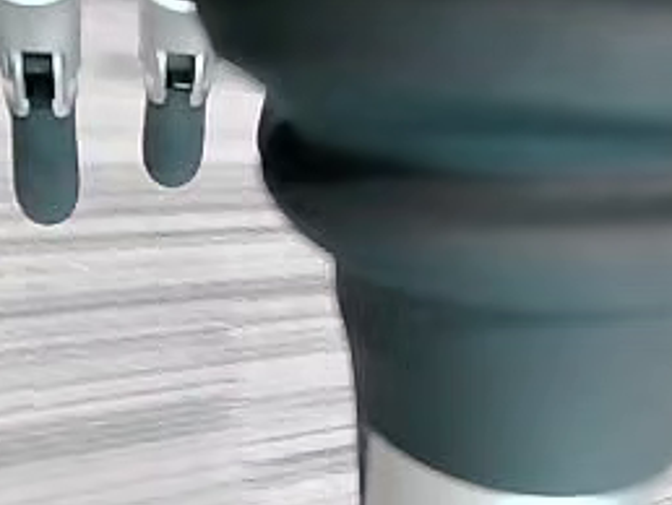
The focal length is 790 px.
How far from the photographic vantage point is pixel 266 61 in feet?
0.226

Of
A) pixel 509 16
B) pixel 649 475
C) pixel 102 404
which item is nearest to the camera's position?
pixel 509 16

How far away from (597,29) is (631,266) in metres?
0.019

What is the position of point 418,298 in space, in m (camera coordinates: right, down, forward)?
(0.007, 0.004, 0.071)

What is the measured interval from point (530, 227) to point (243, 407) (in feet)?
1.941

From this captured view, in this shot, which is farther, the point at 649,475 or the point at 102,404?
the point at 102,404

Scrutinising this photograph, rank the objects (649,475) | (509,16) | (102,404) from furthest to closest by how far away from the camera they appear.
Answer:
(102,404) > (649,475) > (509,16)

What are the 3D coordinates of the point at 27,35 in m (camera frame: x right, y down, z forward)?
(-0.059, -0.042, 0.149)

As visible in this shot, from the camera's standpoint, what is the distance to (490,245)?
66mm

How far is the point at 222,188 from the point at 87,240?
0.133 m

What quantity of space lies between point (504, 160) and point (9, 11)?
114 mm

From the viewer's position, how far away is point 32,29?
0.147 m

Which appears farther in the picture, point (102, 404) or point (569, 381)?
point (102, 404)

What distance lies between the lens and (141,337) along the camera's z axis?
0.599m

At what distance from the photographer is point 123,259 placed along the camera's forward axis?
1.989 feet

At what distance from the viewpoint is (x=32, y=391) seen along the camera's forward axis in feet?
1.773

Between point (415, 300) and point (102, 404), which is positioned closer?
point (415, 300)

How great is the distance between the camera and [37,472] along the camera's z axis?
20.79 inches

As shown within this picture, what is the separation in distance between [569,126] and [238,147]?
644mm

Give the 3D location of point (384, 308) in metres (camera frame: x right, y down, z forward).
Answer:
(0.004, 0.005, 0.075)

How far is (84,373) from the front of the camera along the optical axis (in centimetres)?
56.5

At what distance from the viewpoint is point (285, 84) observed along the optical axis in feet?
0.225

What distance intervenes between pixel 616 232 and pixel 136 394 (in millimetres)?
556
